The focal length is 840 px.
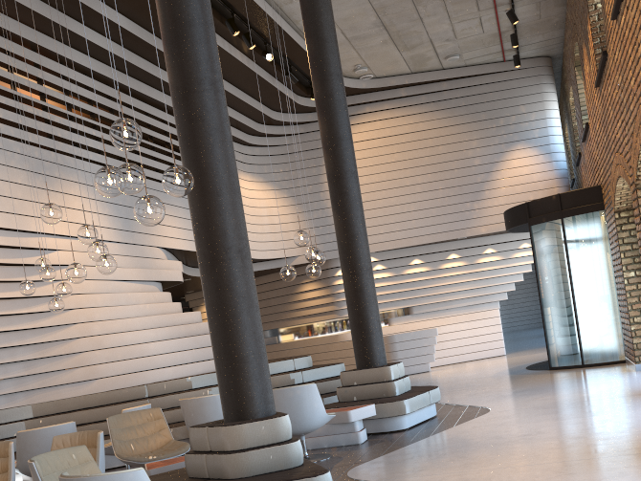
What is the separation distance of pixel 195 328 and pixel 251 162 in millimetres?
6696

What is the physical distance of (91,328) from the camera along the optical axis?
34.4ft

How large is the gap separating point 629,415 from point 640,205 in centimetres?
238

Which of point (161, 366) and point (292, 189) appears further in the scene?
point (292, 189)

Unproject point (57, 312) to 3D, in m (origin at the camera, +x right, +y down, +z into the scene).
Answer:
(-2.75, 0.75, 8.78)

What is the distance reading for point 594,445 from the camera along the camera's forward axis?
259 inches

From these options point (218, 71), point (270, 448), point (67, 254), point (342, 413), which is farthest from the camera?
point (67, 254)

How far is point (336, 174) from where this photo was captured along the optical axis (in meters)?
10.2

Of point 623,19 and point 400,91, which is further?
point 400,91

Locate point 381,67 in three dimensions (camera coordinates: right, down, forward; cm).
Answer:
(118, -334, 1727)

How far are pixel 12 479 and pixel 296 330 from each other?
13924 mm

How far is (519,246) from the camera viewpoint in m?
19.1

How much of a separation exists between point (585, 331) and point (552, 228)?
1.73 meters

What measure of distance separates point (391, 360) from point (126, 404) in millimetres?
8527

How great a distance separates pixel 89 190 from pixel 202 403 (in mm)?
3964

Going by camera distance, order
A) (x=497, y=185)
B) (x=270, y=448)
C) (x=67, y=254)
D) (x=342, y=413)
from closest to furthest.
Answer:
1. (x=270, y=448)
2. (x=342, y=413)
3. (x=67, y=254)
4. (x=497, y=185)

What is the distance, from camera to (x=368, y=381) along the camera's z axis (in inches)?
386

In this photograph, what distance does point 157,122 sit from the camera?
45.7 ft

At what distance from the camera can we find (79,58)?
11.6 m

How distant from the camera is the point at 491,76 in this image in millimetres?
18269

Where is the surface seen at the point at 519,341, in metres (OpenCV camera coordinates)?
(5.80, 2.96, 24.61)

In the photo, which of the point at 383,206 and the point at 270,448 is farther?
the point at 383,206

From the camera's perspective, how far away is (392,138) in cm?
1830
